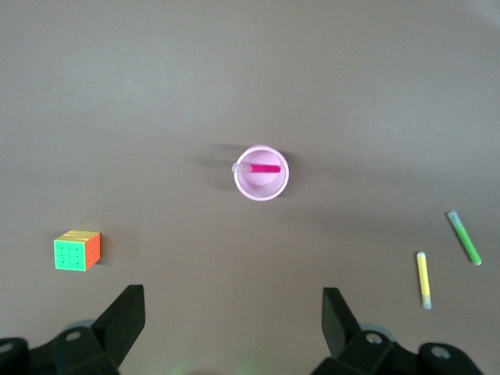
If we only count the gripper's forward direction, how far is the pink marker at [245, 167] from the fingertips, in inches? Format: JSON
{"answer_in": 13.3}
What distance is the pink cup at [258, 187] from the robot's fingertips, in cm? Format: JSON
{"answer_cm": 43.1}
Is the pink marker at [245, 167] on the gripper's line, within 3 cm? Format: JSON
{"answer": false}
